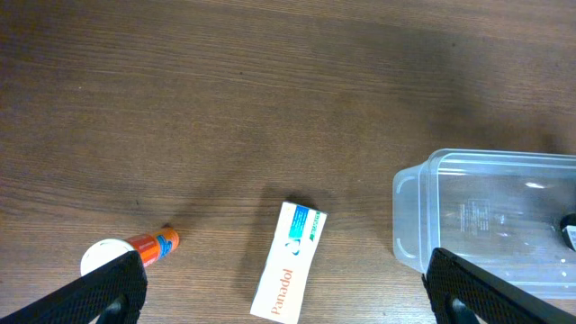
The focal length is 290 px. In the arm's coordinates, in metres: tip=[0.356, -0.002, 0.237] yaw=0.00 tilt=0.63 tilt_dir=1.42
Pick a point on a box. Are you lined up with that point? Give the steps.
Box: pixel (276, 304)
Where the gripper would land if lowered straight down: (263, 226)
Offset right in the image ≈ 0.015 m
Offset up in the image ≈ -0.078 m
Image right, in the arm's axes = (cos(yaw), sin(yaw)) = (cos(0.00), sin(0.00)) = (1.000, 0.000)
Image up, in the arm's axes = (-sin(yaw), cos(yaw)) = (0.000, 1.000)
Move = offset right · image right + offset up · image up = 0.015 · (1.000, 0.000) + (-0.078) · (0.000, 1.000) = (0.015, -0.078) m
New position = tip + move = (0.356, -0.002) + (0.015, -0.078) = (0.371, -0.080) m
Length of the move = √(0.015² + (-0.078)²) = 0.079 m
Lined up (within 0.02 m)? 0.079 ≥ 0.02, so no
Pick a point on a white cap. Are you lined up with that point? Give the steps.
White cap: pixel (111, 247)
Where the gripper would land if lowered straight down: (263, 226)
Offset right in the image ≈ -0.104 m
Offset up in the image ≈ -0.008 m
Image right, in the arm's axes = (cos(yaw), sin(yaw)) = (cos(0.00), sin(0.00)) = (1.000, 0.000)
Image up, in the arm's axes = (-sin(yaw), cos(yaw)) = (0.000, 1.000)
Move = offset right · image right + offset up · image up = -0.104 · (1.000, 0.000) + (-0.008) · (0.000, 1.000) = (-0.104, -0.008) m
New position = tip + move = (0.356, -0.002) + (-0.104, -0.008) = (0.252, -0.010) m
Length of the move = √((-0.104)² + (-0.008)²) = 0.104 m
Lined up (within 0.02 m)? 0.104 ≥ 0.02, so no
